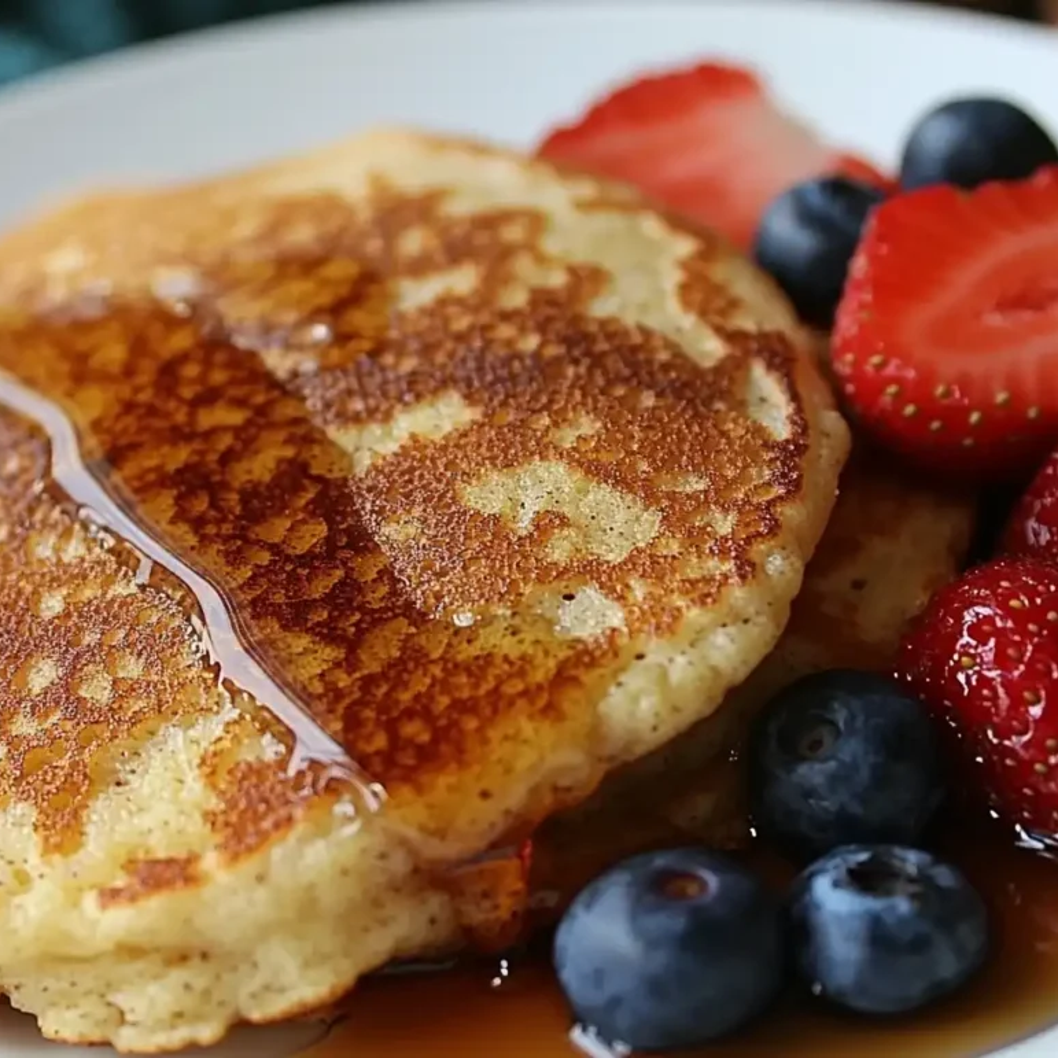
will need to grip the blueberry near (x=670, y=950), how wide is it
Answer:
I'd estimate 1.5 cm.
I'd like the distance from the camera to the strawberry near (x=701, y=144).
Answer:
It's roughly 24.7 cm from the lens.
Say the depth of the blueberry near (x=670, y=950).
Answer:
It's roughly 16.3 cm from the lens.
